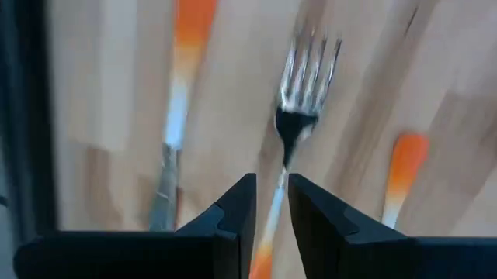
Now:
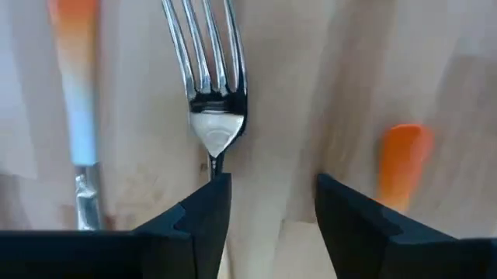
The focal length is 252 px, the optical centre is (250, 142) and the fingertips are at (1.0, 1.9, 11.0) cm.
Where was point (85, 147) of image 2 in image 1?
[174, 132]
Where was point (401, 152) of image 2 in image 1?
[407, 153]
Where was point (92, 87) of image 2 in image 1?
[191, 86]
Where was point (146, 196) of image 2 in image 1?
[212, 174]
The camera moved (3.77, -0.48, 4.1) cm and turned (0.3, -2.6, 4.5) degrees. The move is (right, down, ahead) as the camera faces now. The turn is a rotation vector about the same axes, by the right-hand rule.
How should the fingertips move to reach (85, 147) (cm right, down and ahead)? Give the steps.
Same point in image 1: (174, 132)
Lens distortion: small
With the camera's turn undone = (174, 132) rotated by (-0.3, 2.6, -4.5) degrees = (186, 139)
Disparity in x = 186 - 85 = 101 px
Pixels from centre = 186 - 250 = -64 px
Depth = (focal length × move right - pixels from centre × move ahead) / disparity = (252 × 3.77 - (-64) × 4.1) / 101 = (950.04 - (-262.4)) / 101 = 1212.44 / 101 = 12.0 cm
Right of the camera ≈ -8.0 cm
Down from the camera ≈ 0.3 cm
From the fingertips = (right, down, depth) - fingertips = (-8.0, 0.3, 12.0) - (1.0, 1.9, 11.0) = (-9.0, -1.6, 1.0) cm
Between the fingers? no
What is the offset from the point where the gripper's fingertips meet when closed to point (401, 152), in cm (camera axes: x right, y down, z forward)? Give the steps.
Same point in image 1: (407, 153)
Lens distortion: small
With the camera's turn undone = (407, 153) rotated by (-0.3, 2.6, -4.5) degrees = (424, 141)
Disparity in x = 424 - 401 = 23 px
Pixels from centre = 424 - 250 = 174 px
Depth = (focal length × move right - pixels from centre × move ahead) / disparity = (252 × 3.77 - 174 × 4.1) / 23 = (950.04 - 713.4) / 23 = 236.64 / 23 = 10.3 cm
Right of the camera = (x - centre x) × depth / focal length = (401 - 250) × 10.3 / 252 = 6.2 cm
Down from the camera = (y - centre y) × depth / focal length = (152 - 142) × 10.3 / 252 = 0.4 cm
From the fingertips = (right, down, depth) - fingertips = (6.2, 0.4, 10.3) - (1.0, 1.9, 11.0) = (5.2, -1.5, -0.7) cm
Between the fingers? no
